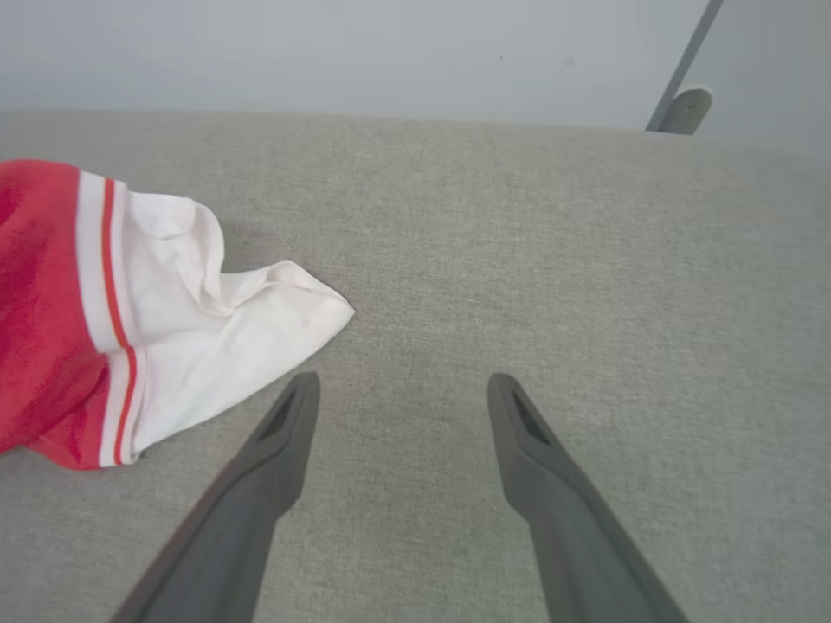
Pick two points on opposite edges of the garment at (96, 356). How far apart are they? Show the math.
Actual span: about 13.3 cm
Opposite edges: (87, 172), (102, 466)
Apparent span = sqrt((102 - 87)^2 + (466 - 172)^2) = 294 px
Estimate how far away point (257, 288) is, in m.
0.216
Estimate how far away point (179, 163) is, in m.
0.297
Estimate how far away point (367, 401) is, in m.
0.208
